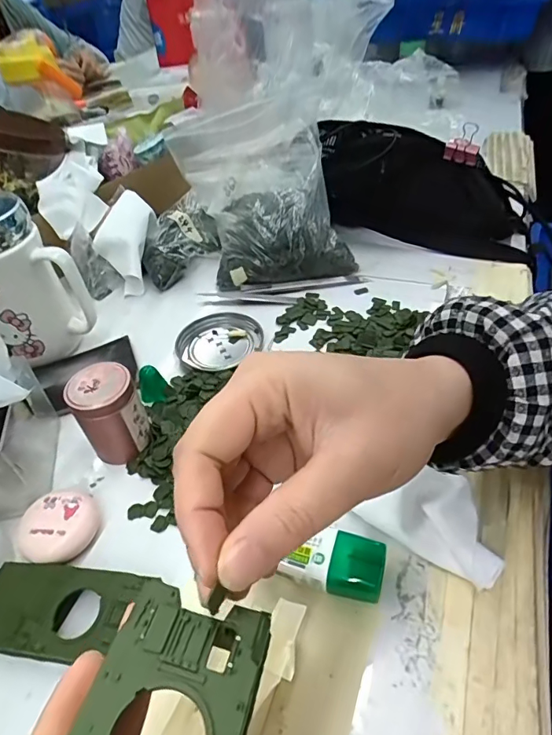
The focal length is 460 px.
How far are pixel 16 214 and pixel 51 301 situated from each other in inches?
2.88

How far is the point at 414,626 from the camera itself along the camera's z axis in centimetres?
25.3

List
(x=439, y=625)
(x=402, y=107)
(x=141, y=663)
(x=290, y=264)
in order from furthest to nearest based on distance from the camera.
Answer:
(x=402, y=107) > (x=290, y=264) > (x=439, y=625) > (x=141, y=663)

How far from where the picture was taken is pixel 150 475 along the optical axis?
33.2cm

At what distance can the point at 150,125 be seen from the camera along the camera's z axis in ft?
1.98

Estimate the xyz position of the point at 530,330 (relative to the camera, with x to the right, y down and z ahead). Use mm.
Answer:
(115, -17, 209)

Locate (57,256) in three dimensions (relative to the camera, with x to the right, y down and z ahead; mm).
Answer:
(-178, -90, 378)

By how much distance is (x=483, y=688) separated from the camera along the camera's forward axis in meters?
0.23

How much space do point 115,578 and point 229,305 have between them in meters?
0.28

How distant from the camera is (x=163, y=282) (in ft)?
1.65

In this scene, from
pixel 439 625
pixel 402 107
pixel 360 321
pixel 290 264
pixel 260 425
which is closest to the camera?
pixel 260 425

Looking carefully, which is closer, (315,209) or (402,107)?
(315,209)

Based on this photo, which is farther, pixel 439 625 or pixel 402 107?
pixel 402 107

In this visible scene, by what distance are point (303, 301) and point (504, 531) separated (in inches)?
10.78

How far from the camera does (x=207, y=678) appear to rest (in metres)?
0.14

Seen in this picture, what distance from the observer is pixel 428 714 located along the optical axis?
22.5 centimetres

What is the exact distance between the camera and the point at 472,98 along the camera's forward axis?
86.2 centimetres

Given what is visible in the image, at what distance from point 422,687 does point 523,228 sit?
0.48m

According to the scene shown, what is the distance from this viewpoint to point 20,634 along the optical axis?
9.94 inches

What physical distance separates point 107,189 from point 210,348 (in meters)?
0.24

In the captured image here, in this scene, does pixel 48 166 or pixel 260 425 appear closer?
pixel 260 425

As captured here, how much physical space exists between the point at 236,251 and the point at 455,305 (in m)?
0.29

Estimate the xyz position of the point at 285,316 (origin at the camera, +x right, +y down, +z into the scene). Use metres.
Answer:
(0.010, -0.050, 0.453)
